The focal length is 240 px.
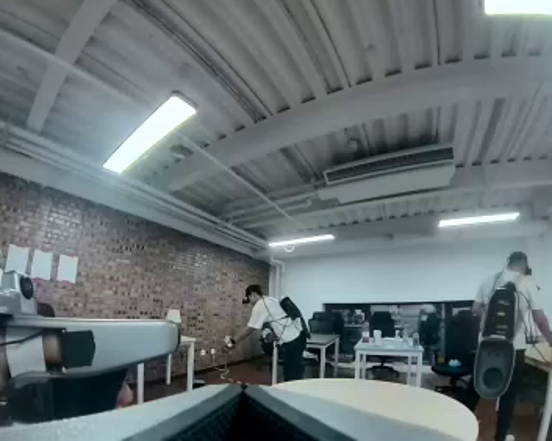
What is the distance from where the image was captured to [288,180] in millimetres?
3372

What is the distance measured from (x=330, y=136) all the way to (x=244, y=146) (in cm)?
94.2

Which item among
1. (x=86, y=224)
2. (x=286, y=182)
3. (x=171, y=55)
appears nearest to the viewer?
(x=171, y=55)

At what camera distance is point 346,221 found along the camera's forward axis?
15.973 feet

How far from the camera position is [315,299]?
201.06 inches

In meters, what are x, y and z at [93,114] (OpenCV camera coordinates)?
(-1.826, -1.178, 1.988)

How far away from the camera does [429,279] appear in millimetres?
4243

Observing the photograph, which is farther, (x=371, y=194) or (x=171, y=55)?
(x=371, y=194)

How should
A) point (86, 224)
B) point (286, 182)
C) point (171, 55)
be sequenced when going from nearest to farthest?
1. point (171, 55)
2. point (86, 224)
3. point (286, 182)

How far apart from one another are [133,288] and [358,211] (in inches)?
156.19

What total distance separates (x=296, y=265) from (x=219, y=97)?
420.6cm

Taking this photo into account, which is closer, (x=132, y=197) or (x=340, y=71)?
(x=340, y=71)

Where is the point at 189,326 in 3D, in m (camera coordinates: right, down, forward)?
(-1.341, 1.633, 3.269)

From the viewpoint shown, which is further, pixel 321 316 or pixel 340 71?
pixel 321 316

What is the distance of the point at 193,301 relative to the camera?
3.439 m

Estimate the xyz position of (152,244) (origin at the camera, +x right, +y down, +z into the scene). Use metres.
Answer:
(-1.734, 0.300, 3.036)

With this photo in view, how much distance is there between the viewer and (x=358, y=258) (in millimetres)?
4978

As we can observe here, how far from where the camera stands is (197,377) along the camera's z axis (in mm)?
3023

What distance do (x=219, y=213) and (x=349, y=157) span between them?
7.461 ft

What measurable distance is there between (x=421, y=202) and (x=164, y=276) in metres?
4.385

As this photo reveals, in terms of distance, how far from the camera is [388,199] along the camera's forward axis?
3188 mm

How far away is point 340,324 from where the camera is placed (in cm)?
473.5

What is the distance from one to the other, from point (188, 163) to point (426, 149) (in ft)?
8.557
